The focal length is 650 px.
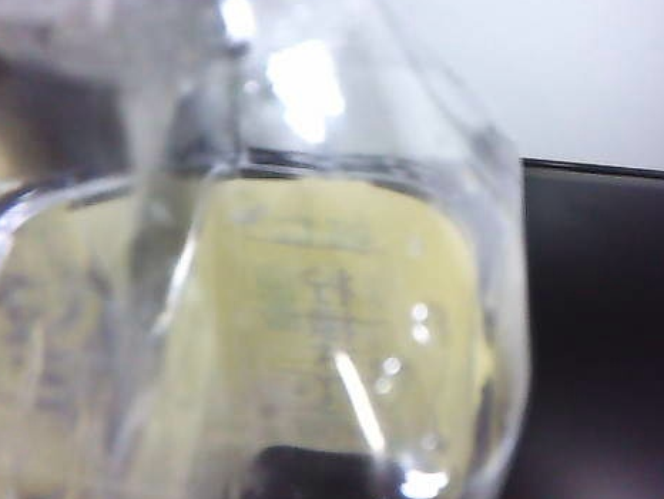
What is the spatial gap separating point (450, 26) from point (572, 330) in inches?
7.46

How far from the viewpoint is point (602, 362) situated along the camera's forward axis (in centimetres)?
21.0

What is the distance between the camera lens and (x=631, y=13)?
1.067 feet

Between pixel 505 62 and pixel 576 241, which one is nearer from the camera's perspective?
pixel 576 241

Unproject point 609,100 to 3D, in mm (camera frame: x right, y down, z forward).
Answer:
(142, -76, 325)

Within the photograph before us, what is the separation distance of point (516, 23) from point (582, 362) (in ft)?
0.65

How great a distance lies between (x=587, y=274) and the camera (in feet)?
0.70

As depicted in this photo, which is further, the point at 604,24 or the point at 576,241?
the point at 604,24

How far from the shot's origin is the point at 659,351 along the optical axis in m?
0.21

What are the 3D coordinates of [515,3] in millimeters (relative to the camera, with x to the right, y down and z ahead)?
(96, -128, 331)

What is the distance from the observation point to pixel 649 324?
0.687 feet

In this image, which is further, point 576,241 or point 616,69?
point 616,69

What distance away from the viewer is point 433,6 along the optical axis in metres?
0.34

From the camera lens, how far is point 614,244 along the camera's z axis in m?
0.21

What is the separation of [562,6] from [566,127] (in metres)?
0.06

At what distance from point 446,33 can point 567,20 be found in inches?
2.47

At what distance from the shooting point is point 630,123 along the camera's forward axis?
32.4 cm

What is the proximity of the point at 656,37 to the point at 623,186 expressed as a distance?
0.515ft

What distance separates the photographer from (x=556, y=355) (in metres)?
0.21

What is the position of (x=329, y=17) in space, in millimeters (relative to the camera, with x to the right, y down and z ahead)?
(-1, -124, 342)

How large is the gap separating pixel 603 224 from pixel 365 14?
0.622ft
